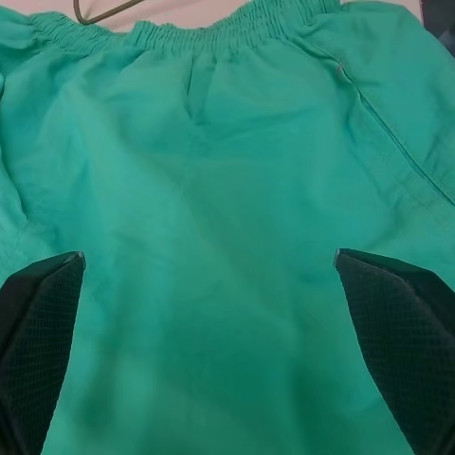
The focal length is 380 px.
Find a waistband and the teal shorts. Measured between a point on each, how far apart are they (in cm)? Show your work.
Waistband: pixel (262, 19), depth ≈ 23.7 cm
Teal shorts: pixel (209, 160), depth ≈ 19.4 cm
Difference in the image plane ≈ 10.5 cm
Depth difference = 23.7 − 19.4 = 4.3 cm
Total distance = √(difference in the image plane² + depth difference²) = √(10.5² + 4.3²) = 11.3 cm
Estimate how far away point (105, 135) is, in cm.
20.3
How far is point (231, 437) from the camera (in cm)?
13.5
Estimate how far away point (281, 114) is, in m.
0.20
